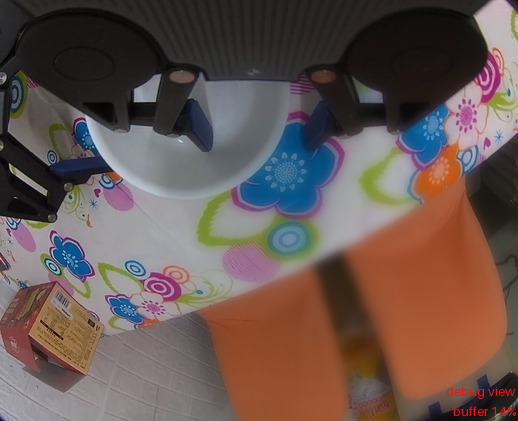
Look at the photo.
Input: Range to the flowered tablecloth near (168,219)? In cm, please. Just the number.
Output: 21.3
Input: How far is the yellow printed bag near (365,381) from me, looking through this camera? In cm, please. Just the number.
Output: 63.1
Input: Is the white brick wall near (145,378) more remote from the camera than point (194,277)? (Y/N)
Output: Y
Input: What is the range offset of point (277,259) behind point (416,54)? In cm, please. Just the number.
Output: 19.5
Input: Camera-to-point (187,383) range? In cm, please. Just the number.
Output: 63.8
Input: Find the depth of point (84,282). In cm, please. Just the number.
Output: 27.8
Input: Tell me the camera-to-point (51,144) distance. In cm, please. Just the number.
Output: 17.0
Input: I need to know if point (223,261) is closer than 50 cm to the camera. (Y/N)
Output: Y
